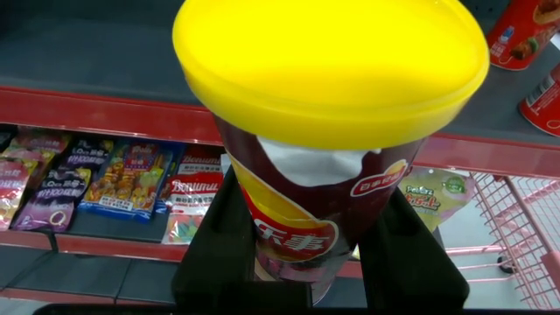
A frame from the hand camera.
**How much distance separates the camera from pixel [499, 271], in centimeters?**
115.2 cm.

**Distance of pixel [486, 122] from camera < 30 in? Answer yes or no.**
Yes.

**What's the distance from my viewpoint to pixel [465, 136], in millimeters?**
308 mm.

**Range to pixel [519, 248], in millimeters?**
552 mm.

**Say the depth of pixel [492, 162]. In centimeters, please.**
31.8 cm.

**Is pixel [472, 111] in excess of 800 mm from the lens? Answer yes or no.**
No.

